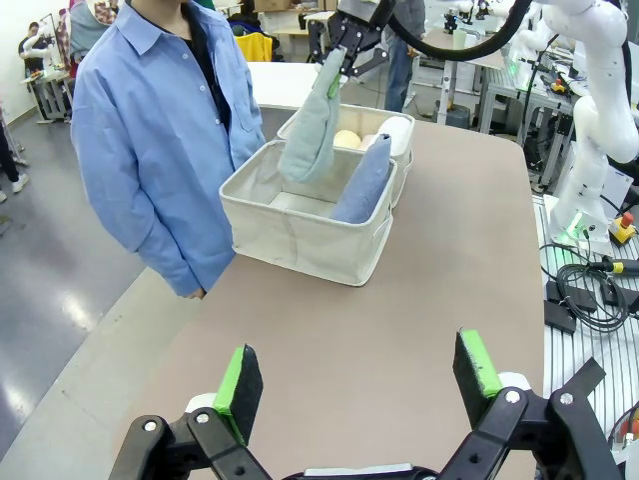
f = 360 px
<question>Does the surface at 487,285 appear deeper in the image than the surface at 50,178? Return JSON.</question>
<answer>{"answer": false}</answer>
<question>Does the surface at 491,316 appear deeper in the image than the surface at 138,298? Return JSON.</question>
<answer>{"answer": false}</answer>
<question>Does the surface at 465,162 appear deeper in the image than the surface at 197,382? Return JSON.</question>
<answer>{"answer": true}</answer>
